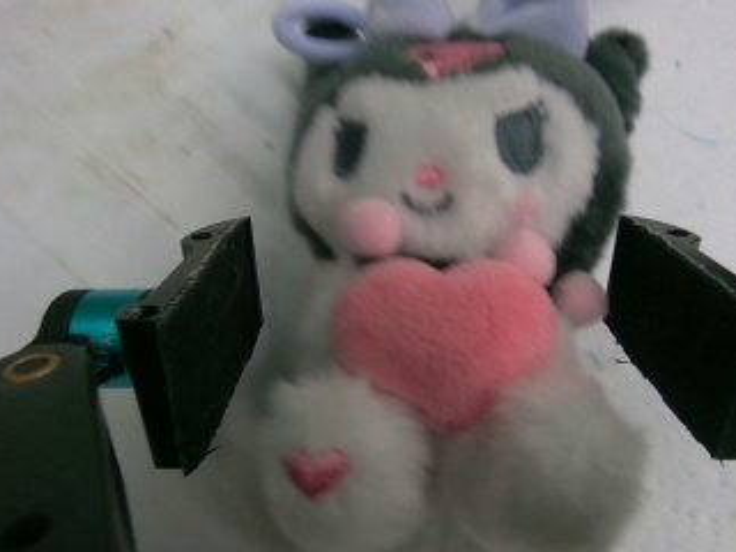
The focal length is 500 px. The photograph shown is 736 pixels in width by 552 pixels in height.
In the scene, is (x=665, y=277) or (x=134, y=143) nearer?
(x=665, y=277)

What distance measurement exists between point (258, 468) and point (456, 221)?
0.207 ft

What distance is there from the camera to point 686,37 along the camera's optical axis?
185 mm

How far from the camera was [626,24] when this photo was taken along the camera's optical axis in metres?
0.18

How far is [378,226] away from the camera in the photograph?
0.09 m

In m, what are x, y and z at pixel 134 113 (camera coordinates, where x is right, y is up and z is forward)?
(-0.061, 0.043, 0.133)

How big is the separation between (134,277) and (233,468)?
0.05 metres

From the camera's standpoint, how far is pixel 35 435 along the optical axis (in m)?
0.06

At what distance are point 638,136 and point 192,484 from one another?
161 millimetres

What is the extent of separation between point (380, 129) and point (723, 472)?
0.374 feet

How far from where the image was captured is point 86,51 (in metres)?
0.14

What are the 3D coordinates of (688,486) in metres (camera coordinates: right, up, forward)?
(0.075, -0.049, 0.113)

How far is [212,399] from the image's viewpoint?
0.271 feet

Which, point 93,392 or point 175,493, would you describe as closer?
point 93,392

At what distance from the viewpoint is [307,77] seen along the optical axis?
0.479 ft

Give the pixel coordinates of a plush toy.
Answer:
(458, 300)

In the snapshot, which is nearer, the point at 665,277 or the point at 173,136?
the point at 665,277

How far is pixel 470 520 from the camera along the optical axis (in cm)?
6.8
